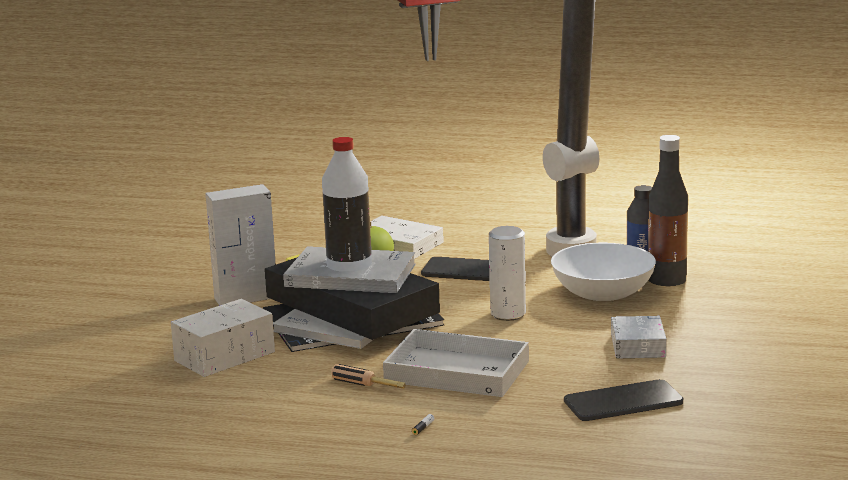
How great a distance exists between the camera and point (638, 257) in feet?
8.473

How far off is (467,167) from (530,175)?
0.132 metres

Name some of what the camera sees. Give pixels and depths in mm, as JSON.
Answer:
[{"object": "bowl", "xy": [604, 266], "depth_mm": 2606}, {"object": "phone", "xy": [623, 400], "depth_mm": 2183}]

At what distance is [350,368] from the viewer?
2.276 m

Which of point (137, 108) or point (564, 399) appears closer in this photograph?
point (564, 399)

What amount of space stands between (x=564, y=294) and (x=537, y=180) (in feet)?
1.840

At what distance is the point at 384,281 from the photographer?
239.5cm

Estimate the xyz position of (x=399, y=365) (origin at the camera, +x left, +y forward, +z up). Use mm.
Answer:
(33, 2264, -171)

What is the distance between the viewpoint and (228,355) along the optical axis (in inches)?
91.92

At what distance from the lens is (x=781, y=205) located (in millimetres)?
2904

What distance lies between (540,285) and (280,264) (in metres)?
0.408

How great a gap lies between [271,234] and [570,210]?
0.488 metres

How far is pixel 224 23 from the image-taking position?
4414 mm

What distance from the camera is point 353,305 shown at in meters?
2.371

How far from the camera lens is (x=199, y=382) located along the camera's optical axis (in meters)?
2.301

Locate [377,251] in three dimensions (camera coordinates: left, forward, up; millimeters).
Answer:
(70, 2504, -17)

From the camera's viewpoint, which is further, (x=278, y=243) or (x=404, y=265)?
(x=278, y=243)
